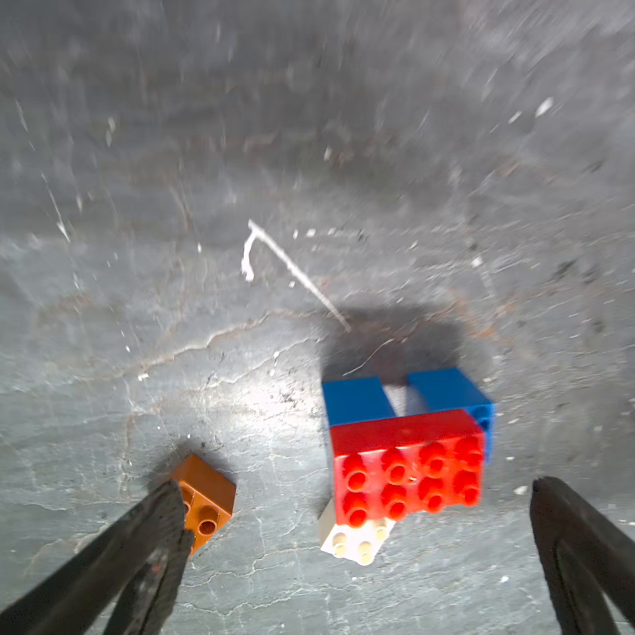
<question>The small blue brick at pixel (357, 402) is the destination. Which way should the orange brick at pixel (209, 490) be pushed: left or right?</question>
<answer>right</answer>
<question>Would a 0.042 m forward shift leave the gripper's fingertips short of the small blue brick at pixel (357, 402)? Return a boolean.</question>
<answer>true</answer>
